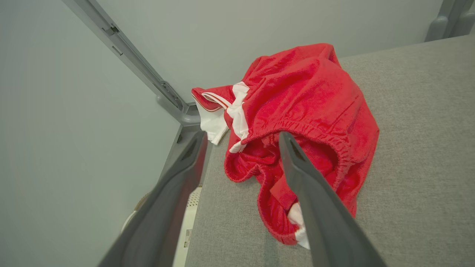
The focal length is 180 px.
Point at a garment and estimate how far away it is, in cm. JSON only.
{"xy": [308, 96], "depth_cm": 19.8}
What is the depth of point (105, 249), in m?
0.494
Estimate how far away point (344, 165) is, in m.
0.144
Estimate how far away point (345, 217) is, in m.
0.060
